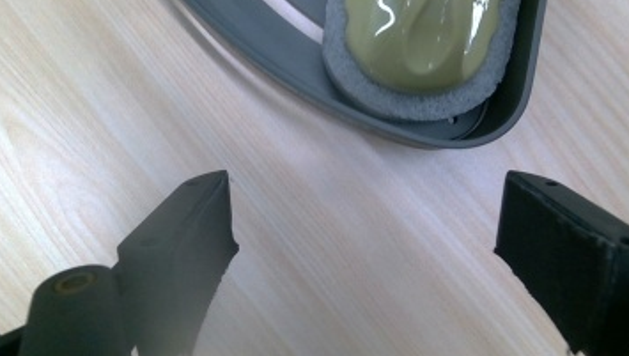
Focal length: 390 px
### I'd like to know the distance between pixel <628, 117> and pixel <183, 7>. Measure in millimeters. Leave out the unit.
222

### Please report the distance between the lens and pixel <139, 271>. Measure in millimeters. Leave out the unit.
67

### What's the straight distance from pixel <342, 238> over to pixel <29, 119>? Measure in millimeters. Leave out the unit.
162

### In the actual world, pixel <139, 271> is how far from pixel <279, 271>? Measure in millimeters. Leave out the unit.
127

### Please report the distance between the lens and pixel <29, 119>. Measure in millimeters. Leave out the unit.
190

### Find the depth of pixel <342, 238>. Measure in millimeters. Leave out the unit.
188

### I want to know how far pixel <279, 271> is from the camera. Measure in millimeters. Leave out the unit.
190

